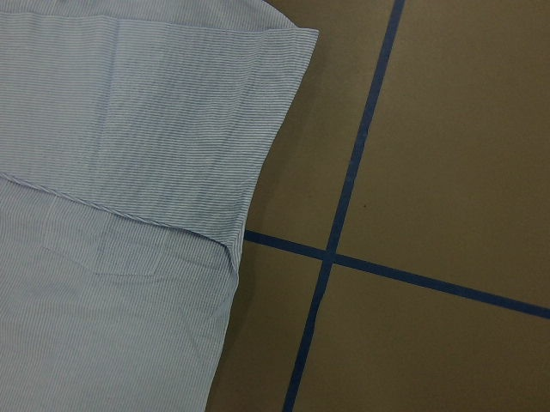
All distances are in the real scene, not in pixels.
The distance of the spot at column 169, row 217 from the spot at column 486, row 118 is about 0.32 metres.
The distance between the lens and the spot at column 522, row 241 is 0.39 metres.
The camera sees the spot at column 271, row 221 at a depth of 0.39 metres.
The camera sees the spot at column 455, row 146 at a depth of 0.39 metres.
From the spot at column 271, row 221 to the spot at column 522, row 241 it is 0.25 metres.
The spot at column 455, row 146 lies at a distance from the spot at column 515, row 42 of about 0.12 metres.
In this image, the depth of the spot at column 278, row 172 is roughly 0.39 metres.
